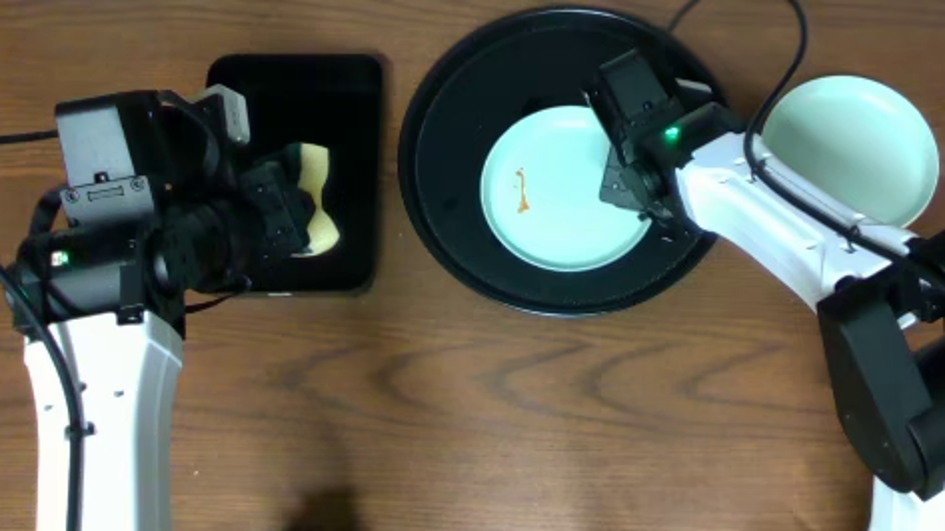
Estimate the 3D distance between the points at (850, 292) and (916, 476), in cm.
10.5
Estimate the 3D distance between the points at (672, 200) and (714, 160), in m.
0.06
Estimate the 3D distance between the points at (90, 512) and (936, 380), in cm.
43.4
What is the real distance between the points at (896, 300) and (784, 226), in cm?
7.8
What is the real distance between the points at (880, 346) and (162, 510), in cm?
37.4
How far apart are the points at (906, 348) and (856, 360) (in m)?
0.03
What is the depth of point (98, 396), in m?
0.44
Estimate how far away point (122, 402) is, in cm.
44.1
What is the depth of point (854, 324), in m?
0.47
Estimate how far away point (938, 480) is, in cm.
50.5
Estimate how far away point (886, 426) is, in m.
0.49
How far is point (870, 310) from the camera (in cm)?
47.7
